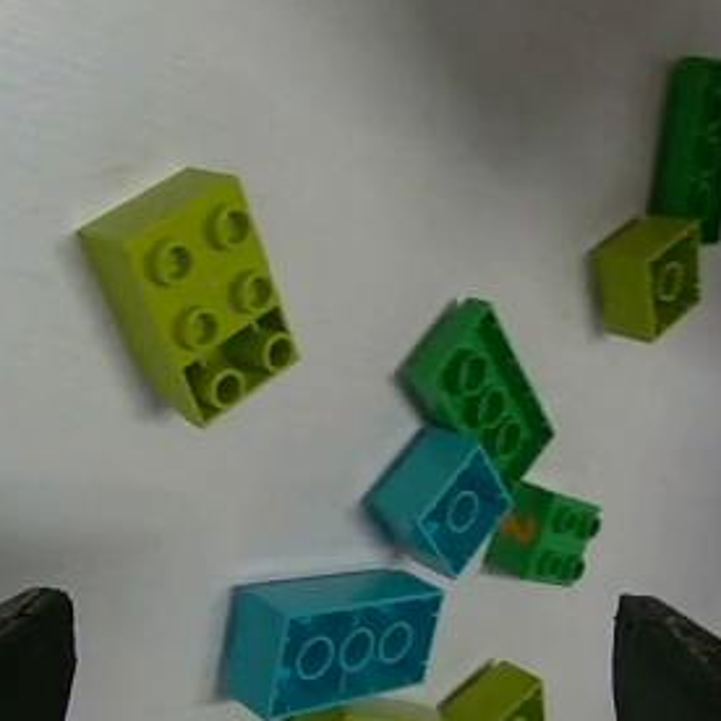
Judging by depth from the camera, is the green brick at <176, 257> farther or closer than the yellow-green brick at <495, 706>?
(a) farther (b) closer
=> b
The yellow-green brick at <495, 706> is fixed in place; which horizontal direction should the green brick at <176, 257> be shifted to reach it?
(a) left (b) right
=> b
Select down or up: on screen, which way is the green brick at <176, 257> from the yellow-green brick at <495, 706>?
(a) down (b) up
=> b
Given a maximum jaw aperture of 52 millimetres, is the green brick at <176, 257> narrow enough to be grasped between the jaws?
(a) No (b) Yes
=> b
